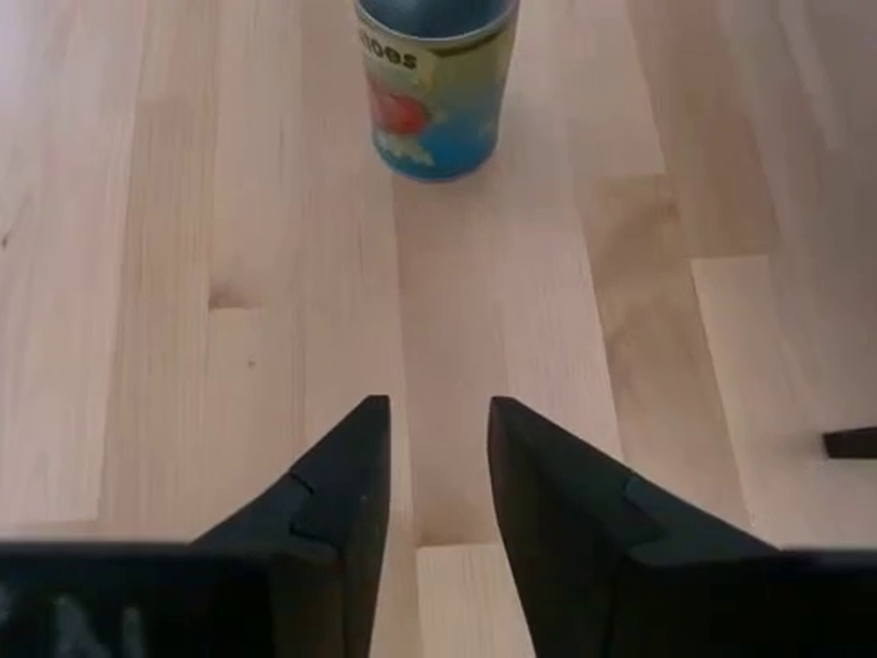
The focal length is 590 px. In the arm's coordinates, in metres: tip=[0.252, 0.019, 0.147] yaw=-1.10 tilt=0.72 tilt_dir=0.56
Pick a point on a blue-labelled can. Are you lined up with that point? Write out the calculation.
Blue-labelled can: at (435, 42)
Spot straight below the gripper: (440, 494)
Offset right in the image ~ 0.002 m
Offset up in the image ~ 0.154 m
Image right, in the arm's axes = (cos(yaw), sin(yaw)) = (cos(-1.10), sin(-1.10)) = (0.454, -0.891)
Image up, in the arm's axes = (-sin(yaw), cos(yaw)) = (0.891, 0.454)
Move = offset right * image right + offset up * image up = 0.002 * (0.454, -0.891) + 0.154 * (0.891, 0.454) = (0.138, 0.068) m
New position = tip + move = (0.252, 0.019) + (0.138, 0.068) = (0.390, 0.087) m
Length of the move = sqrt(0.138**2 + 0.068**2) = 0.154 m
Lined up (within 0.02 m)? 0.154 >= 0.02, so no
